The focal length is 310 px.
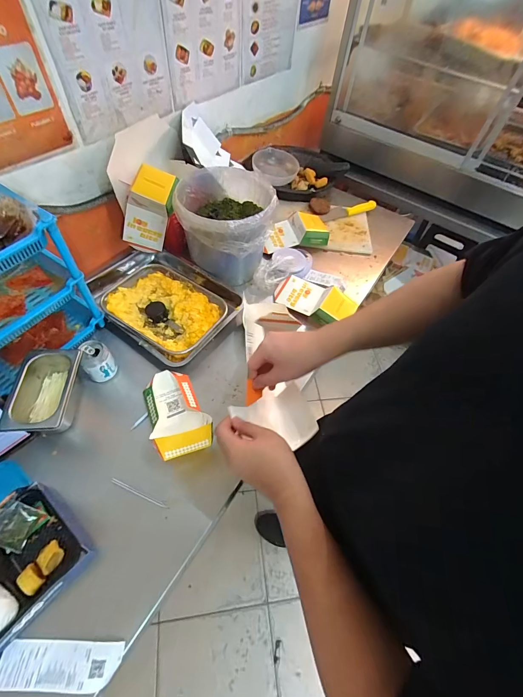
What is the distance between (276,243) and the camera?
1.021 meters

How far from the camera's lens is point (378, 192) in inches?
49.77

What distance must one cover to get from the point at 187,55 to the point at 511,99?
37.73 inches

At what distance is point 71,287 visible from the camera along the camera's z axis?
663 mm

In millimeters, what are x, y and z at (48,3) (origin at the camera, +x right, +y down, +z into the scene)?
(-404, -655, 596)

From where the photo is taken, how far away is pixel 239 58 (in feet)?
3.320

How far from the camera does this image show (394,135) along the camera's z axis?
3.868 feet

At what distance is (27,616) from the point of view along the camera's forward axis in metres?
0.488

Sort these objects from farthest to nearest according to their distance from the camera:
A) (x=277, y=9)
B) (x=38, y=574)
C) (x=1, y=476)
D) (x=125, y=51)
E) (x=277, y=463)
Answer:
(x=277, y=9)
(x=125, y=51)
(x=1, y=476)
(x=38, y=574)
(x=277, y=463)

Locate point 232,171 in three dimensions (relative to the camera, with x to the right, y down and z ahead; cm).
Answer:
(-8.0, -49.0, 87.1)

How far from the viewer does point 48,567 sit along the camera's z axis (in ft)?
1.722

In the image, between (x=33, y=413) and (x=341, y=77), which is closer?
(x=33, y=413)

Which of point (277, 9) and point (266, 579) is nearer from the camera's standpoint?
point (277, 9)

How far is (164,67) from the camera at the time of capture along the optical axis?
83.0cm

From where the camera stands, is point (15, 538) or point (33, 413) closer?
point (15, 538)

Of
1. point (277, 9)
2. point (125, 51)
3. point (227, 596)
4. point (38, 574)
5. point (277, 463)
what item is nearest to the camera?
point (277, 463)

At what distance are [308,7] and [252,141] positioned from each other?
0.427 m

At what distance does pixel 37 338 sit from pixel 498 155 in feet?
5.122

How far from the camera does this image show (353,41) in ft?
3.496

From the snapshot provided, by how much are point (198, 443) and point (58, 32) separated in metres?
0.861

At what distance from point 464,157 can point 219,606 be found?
1840 millimetres

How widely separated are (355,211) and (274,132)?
0.518 meters

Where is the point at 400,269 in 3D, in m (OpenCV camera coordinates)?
(0.783, -0.443, 1.763)
